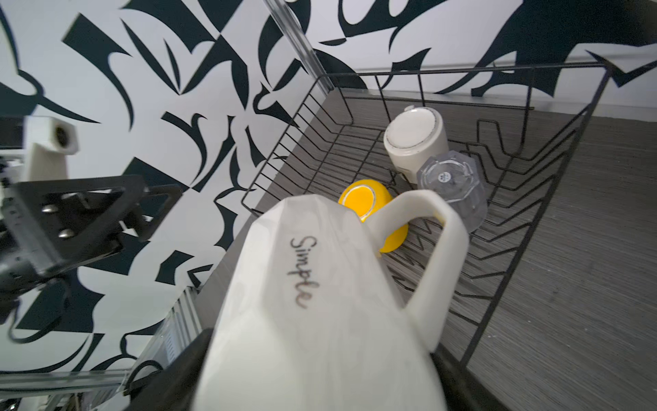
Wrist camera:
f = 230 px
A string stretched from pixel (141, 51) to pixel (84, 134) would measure 18.3 cm.
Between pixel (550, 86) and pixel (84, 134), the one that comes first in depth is pixel (550, 86).
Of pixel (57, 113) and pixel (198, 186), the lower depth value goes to pixel (57, 113).
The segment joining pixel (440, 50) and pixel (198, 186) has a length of 60.2 cm.
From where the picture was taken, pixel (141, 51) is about 44.2 cm away.
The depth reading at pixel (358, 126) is 57.0 cm.
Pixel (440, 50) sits 43.1 cm from the camera.
